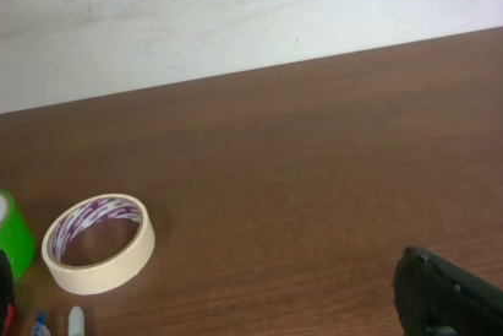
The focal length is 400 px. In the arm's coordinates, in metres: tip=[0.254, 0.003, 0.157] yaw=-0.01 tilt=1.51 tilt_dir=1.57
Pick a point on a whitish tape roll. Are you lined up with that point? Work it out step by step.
Whitish tape roll: at (92, 278)
Spot straight below the gripper: below the image
Offset right in the image: about -0.113 m
Offset up in the image: about 0.135 m
Image right, in the arm's axes = (cos(yaw), sin(yaw)) = (cos(-0.01), sin(-0.01)) = (1.000, -0.010)
Image up, in the arm's axes = (-sin(yaw), cos(yaw)) = (0.010, 1.000)
Move = offset right * image right + offset up * image up = -0.113 * (1.000, -0.010) + 0.135 * (0.010, 1.000) = (-0.112, 0.136) m
Goal = tip + move = (0.254, 0.003) + (-0.112, 0.136) = (0.142, 0.139) m
Distance to move = sqrt((-0.112)^2 + 0.136^2) = 0.176 m
Lined up (within 0.02 m)? 0.176 >= 0.02, so no
